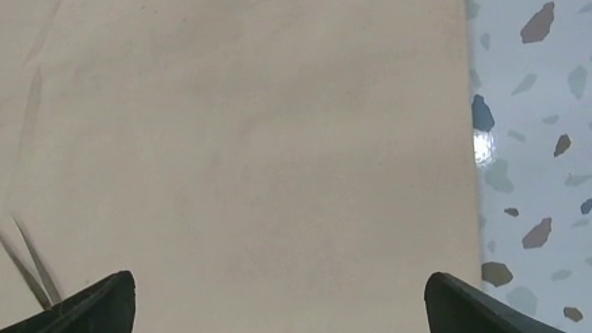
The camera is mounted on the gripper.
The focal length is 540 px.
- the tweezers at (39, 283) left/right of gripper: Left
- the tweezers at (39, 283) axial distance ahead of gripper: 11 cm
